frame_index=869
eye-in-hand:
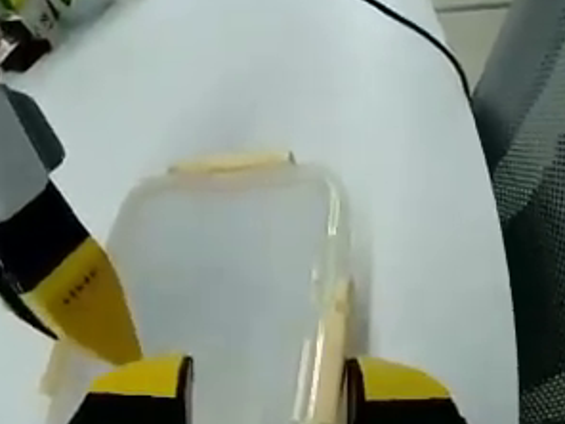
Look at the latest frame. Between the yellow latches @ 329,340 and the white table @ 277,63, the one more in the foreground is the yellow latches.
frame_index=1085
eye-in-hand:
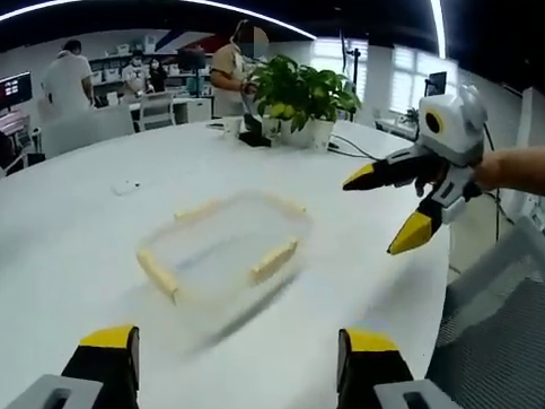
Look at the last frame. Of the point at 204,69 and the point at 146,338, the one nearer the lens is the point at 146,338.
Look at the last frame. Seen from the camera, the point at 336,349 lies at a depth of 8 inches.
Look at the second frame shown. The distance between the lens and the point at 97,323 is 7 inches.
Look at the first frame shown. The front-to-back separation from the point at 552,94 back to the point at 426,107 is 3 inches.
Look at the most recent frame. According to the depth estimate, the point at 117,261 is 10 inches from the camera.
